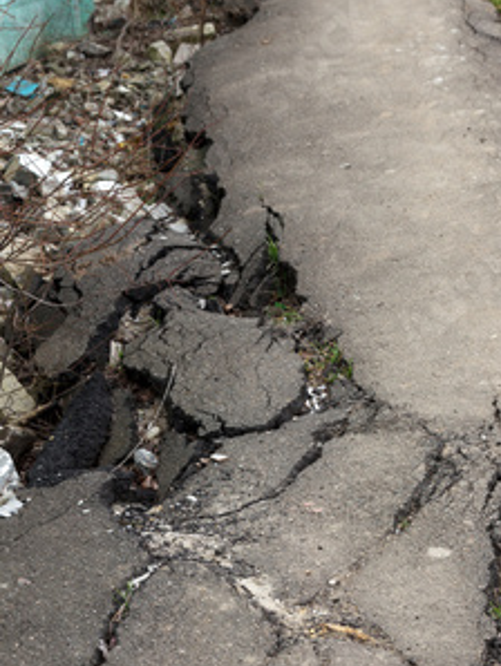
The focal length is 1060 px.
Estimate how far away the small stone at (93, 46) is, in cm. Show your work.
Edge pixels: (81, 41), (109, 54)
True size ~ 17.2 cm
Apparent size = sqrt((109 - 81)**2 + (54 - 41)**2) = 31 px
Distance from the camera = focal length * true size / apparent size = 1060 * 17.2 / 31 = 588.1 cm
